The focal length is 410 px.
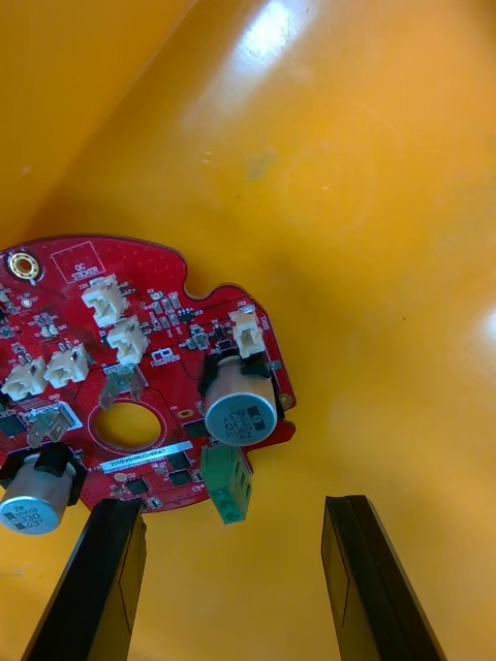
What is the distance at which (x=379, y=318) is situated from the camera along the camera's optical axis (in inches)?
4.18

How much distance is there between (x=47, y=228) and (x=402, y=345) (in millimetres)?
96

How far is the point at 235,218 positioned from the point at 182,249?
0.049 ft

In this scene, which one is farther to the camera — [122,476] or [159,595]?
[159,595]

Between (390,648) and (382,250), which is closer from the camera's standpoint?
(390,648)

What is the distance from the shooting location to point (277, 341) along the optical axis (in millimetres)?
109

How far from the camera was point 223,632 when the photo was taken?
155 mm

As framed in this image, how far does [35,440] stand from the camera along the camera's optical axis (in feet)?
0.34

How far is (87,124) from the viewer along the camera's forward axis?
8.8 centimetres

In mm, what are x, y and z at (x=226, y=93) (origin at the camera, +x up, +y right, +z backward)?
(49, -2, -87)

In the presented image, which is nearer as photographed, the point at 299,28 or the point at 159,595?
the point at 299,28

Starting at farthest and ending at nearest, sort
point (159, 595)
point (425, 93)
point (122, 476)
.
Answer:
point (159, 595)
point (122, 476)
point (425, 93)

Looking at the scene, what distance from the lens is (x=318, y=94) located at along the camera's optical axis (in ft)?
0.29

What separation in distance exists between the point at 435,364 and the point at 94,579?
96 millimetres

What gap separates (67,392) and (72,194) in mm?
49

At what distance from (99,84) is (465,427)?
0.427ft

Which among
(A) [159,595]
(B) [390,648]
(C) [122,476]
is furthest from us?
(A) [159,595]

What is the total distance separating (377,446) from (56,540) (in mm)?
111

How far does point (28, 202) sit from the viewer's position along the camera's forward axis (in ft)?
0.31

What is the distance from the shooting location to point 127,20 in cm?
7.9

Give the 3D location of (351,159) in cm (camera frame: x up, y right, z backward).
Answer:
(3.7, 2.6, -9.2)

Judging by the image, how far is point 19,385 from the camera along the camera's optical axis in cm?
9.3

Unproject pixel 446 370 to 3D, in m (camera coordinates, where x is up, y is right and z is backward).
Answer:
(-0.014, 0.058, -0.111)
